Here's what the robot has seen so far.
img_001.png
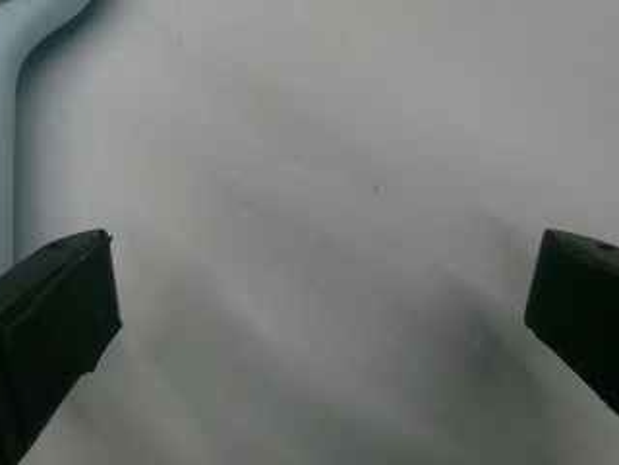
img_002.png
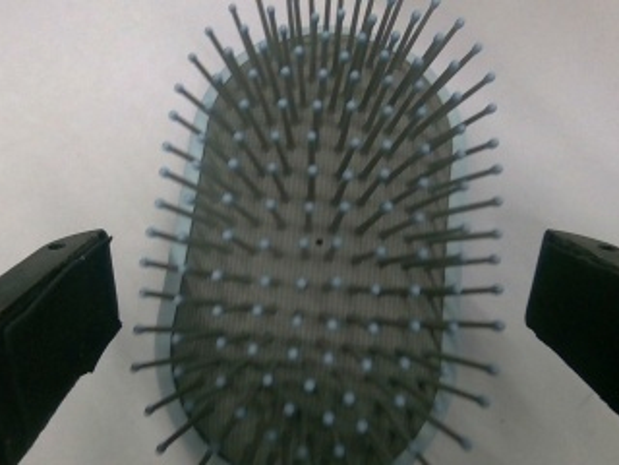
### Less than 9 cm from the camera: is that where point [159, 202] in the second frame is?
No

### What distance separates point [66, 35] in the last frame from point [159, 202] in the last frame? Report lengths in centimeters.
The estimated distance from point [159, 202] in the last frame to point [66, 35] in the last frame is 6.3 cm.

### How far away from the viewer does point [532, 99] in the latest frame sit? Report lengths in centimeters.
Relative to the camera, point [532, 99] in the latest frame sits at a depth of 12.7 cm.

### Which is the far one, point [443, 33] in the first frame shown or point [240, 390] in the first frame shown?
Between point [443, 33] in the first frame shown and point [240, 390] in the first frame shown, the more distant from the lens is point [443, 33] in the first frame shown.

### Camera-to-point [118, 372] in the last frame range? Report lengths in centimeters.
The estimated depth of point [118, 372] in the last frame from the camera is 11.0 cm.

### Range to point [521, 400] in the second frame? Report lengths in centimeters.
The camera is separated from point [521, 400] in the second frame by 11.2 cm.

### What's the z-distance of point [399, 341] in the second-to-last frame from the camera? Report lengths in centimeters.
Seen from the camera, point [399, 341] in the second-to-last frame lies at a depth of 10.8 cm.

